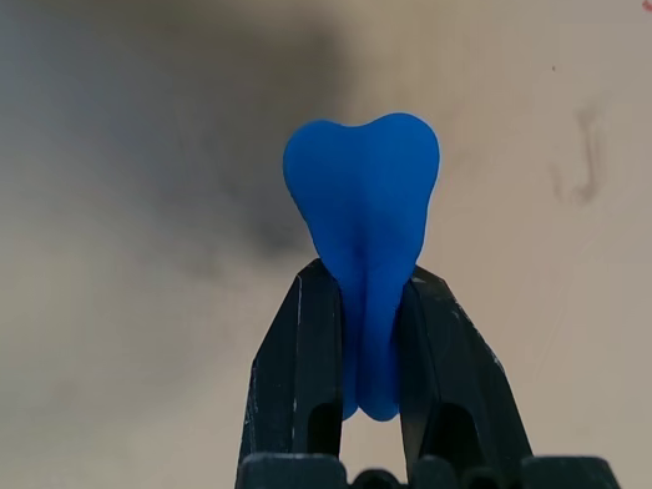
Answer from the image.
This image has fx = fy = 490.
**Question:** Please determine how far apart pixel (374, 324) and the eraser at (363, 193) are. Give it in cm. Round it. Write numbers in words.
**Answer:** three centimetres

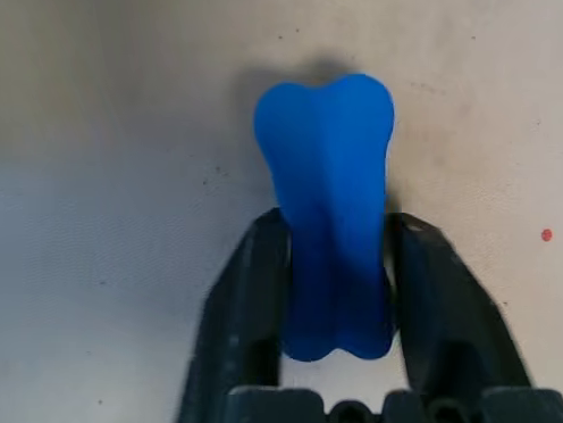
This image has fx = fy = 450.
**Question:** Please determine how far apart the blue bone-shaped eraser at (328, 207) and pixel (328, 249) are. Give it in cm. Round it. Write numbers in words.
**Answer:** one centimetre

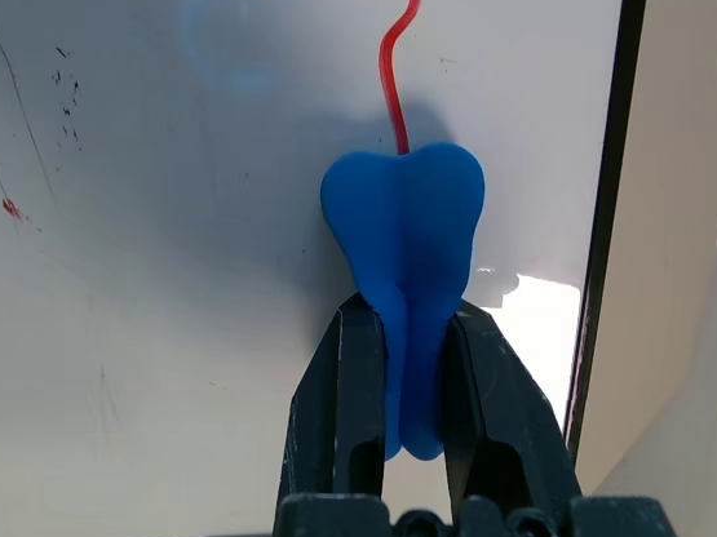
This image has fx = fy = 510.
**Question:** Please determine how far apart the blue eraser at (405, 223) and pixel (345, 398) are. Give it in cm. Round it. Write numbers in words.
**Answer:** four centimetres

